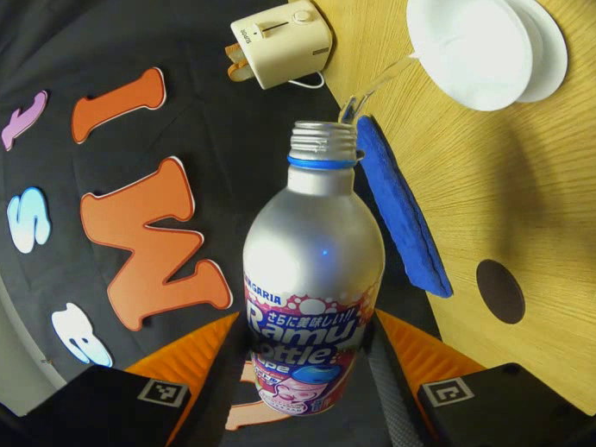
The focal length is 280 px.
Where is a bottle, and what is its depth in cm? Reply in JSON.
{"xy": [314, 250], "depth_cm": 8.9}
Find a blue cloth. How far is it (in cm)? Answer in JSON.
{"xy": [394, 198], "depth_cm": 42.3}
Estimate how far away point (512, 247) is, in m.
0.200
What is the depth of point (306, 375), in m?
0.103
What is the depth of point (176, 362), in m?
0.085
